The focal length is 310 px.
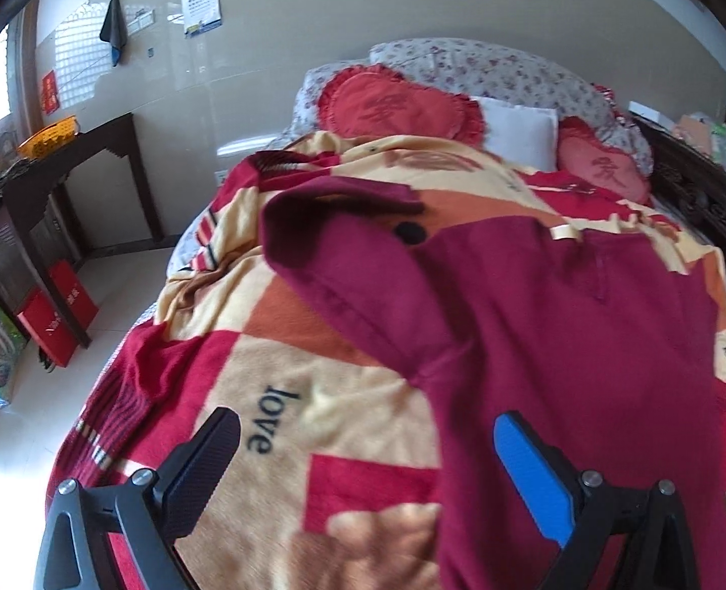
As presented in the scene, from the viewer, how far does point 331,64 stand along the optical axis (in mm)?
807

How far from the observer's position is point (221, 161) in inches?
50.05

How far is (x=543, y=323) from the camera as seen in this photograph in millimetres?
238

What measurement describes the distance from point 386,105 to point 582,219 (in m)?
0.576

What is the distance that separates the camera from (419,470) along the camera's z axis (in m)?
0.176

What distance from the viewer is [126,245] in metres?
1.491

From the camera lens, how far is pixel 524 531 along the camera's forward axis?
0.126m

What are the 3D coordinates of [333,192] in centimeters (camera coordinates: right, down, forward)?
(-2.8, -10.0, 28.8)

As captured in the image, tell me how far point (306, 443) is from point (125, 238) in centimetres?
199.7

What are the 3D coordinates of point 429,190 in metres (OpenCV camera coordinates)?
(0.083, -0.133, 0.372)

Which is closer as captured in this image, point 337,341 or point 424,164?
point 337,341

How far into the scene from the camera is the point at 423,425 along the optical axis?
19.9 centimetres

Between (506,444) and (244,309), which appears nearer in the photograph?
(506,444)

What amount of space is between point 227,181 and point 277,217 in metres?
0.197

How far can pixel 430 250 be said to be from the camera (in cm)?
29.2

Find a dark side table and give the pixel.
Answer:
(75, 152)

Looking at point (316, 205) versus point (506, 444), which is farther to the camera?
point (316, 205)

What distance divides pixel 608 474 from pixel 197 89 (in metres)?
1.660
